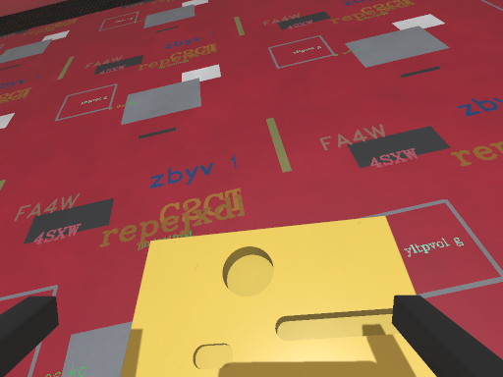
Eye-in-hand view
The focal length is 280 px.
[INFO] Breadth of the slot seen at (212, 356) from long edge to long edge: 1.0 cm
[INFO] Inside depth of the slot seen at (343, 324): 1.1 cm
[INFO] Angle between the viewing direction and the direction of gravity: 40 degrees
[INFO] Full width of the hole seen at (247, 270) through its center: 2.9 cm
